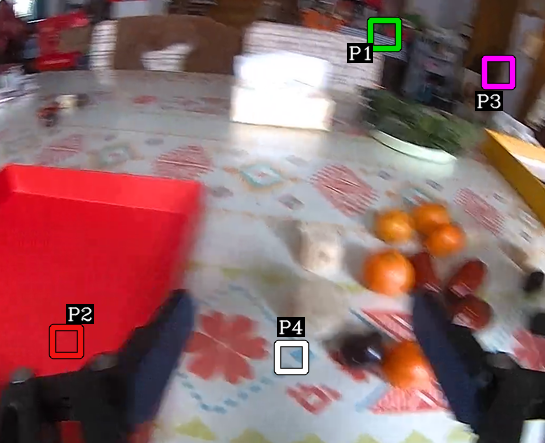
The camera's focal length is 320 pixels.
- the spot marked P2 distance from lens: 0.17 m.
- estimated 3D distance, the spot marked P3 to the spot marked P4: 3.75 m.
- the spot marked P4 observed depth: 0.19 m.
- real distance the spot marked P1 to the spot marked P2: 3.05 m.
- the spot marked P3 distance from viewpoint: 2.56 m.
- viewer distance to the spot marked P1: 2.41 m.
